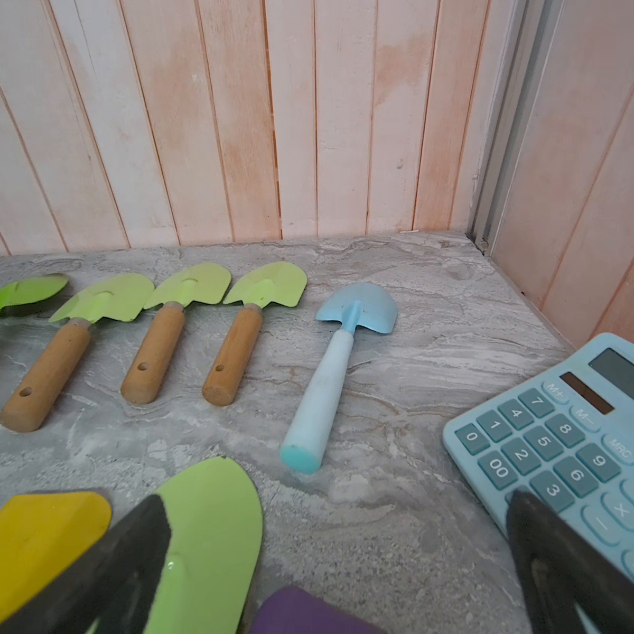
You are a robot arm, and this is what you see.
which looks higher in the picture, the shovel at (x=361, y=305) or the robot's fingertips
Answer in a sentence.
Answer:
In the picture, the shovel at (x=361, y=305) appears higher than the robot's fingertips.
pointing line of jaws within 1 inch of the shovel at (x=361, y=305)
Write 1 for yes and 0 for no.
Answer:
0
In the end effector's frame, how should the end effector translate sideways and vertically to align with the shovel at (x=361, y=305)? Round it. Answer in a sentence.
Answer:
The alignment correction needed for the shovel at (x=361, y=305) in gripper coordinates is 1 centimetre right and 4 centimetres down.
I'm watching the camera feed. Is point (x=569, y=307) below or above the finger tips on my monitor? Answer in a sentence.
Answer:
Point (x=569, y=307) appears above the finger tips in the 2D image.
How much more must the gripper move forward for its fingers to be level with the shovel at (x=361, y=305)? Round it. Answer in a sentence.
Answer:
In the gripper's forward direction, the gap from the tips to the shovel at (x=361, y=305) measures 22 centimetres.
